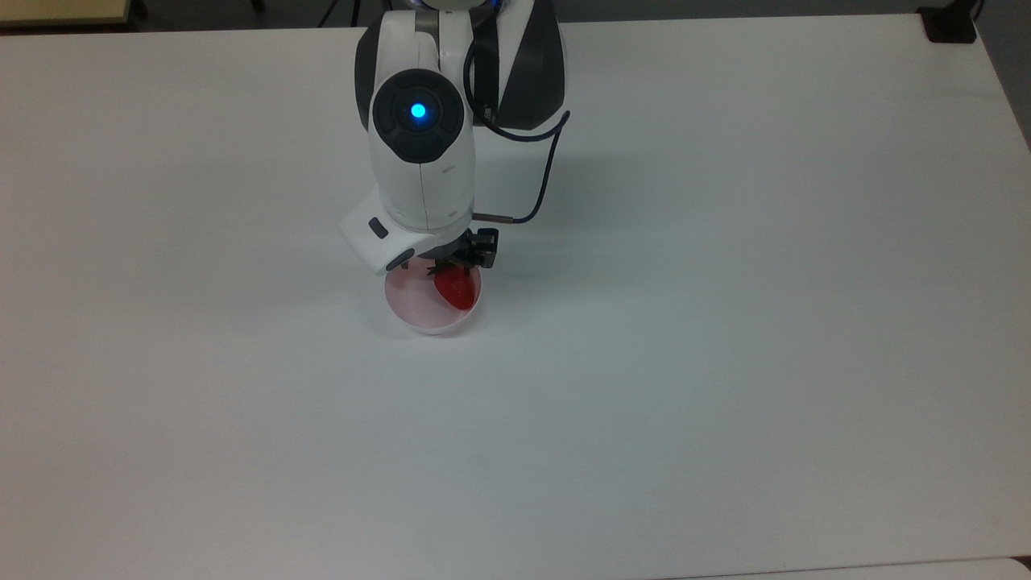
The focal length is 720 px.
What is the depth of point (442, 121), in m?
0.535
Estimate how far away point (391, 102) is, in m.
0.534
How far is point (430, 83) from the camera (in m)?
0.538
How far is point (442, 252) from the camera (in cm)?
73.1
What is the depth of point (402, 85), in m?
0.536
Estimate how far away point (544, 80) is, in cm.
60.0
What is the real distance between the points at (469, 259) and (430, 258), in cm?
8.6
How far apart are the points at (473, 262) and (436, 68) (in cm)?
30.1
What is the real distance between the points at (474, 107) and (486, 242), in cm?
19.3
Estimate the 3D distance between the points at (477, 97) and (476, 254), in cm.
25.1
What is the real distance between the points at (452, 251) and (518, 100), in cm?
19.2
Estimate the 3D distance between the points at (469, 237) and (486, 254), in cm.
2.9
